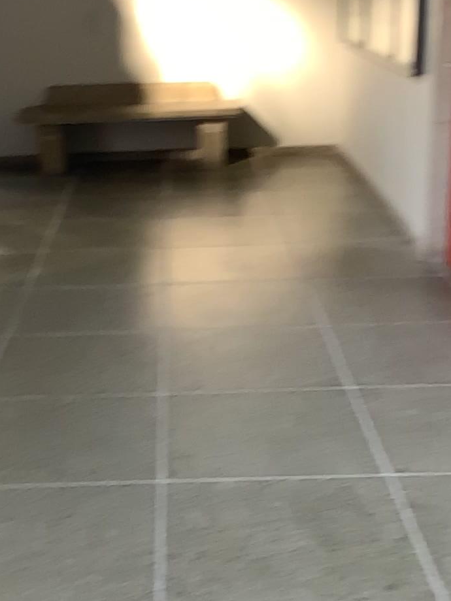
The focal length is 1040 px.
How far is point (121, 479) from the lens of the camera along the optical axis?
317 centimetres

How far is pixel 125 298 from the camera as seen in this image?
477 cm

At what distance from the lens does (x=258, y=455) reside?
331 cm

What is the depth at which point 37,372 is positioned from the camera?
3.97m

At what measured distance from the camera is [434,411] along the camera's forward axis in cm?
362

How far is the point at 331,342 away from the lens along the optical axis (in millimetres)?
4242

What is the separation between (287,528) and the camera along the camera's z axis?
114 inches

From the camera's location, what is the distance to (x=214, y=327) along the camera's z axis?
4406mm

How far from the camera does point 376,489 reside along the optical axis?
10.1 ft
